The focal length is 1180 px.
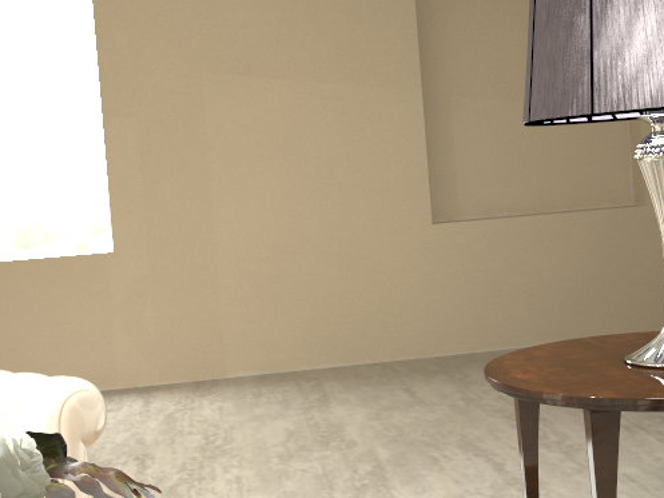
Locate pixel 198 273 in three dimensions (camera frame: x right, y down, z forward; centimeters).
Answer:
(-60, 11, 528)

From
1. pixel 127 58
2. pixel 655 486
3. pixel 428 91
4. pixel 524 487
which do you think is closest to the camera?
pixel 524 487

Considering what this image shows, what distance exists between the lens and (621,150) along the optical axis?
18.6 feet

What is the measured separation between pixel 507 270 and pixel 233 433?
1.84 meters

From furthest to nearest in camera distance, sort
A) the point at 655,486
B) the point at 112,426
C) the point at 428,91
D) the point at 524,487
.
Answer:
the point at 428,91 → the point at 112,426 → the point at 655,486 → the point at 524,487

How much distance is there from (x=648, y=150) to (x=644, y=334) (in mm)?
501

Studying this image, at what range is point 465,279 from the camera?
5.45 m

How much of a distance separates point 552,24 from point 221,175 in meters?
3.43

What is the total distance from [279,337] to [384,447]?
165 cm

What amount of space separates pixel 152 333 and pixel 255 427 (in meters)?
1.21

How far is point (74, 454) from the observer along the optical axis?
6.84 feet

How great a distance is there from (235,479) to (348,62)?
2396 millimetres

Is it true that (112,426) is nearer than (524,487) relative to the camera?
No

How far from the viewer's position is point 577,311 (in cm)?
554

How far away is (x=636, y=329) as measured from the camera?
5.58 meters

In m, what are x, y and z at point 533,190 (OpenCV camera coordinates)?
(0.96, -0.28, 5.63)

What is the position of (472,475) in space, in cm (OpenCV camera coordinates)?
(39, 64, 334)

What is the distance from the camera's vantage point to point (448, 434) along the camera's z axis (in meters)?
3.87

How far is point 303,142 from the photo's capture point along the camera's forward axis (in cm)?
531

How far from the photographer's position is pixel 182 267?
17.3 ft

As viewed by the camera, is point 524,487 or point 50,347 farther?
point 50,347

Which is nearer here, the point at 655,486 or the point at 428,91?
the point at 655,486

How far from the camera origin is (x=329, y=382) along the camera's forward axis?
500cm
